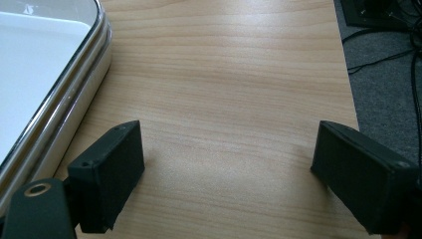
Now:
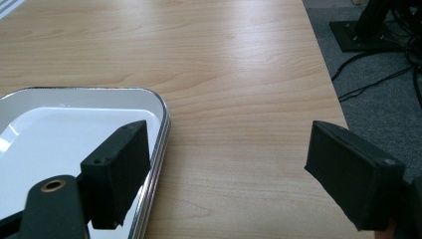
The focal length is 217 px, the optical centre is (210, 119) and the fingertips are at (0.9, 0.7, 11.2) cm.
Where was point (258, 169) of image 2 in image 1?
[222, 114]
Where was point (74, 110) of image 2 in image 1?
out of view
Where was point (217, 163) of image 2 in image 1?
[169, 102]
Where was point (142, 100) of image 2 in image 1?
[78, 7]
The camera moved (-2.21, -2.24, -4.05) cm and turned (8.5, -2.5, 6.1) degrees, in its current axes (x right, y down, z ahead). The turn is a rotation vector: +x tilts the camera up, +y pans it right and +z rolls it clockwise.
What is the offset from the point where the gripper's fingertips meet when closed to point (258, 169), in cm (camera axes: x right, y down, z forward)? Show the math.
Same point in image 1: (222, 114)
Lens distortion: small
Corrected for the turn = (222, 114) rotated by (-8.5, 2.5, -6.1) degrees = (233, 145)
Shift in x = 233 - 258 = -25 px
Pixels from centre = 233 - 210 = 23 px
Depth = (focal length × move right - pixels from centre × move ahead) / shift = (217 × (-2.21) - 23 × (-4.05)) / (-25) = (-479.57 - (-93.15)) / (-25) = -386.42 / (-25) = 15.5 cm
Right of the camera = (x - centre x) × depth / focal length = (258 - 210) × 15.5 / 217 = 3.4 cm
Down from the camera = (y - centre y) × depth / focal length = (169 - 119) × 15.5 / 217 = 3.6 cm
From the fingertips = (right, down, depth) - fingertips = (3.4, 3.6, 15.5) - (0.9, 0.7, 11.2) = (2.5, 2.9, 4.3) cm
Is that point where the fingertips would close? no
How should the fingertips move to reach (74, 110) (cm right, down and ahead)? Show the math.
Same point in image 1: out of view, so can't triangulate
Depth by eye ≈ 19.7 cm
Right of the camera ≈ -12.5 cm
Down from the camera ≈ -0.8 cm
From the fingertips = (right, down, depth) - fingertips = (-12.5, -0.8, 19.7) - (0.9, 0.7, 11.2) = (-13.4, -1.5, 8.5) cm
Is that point where the fingertips would close? no
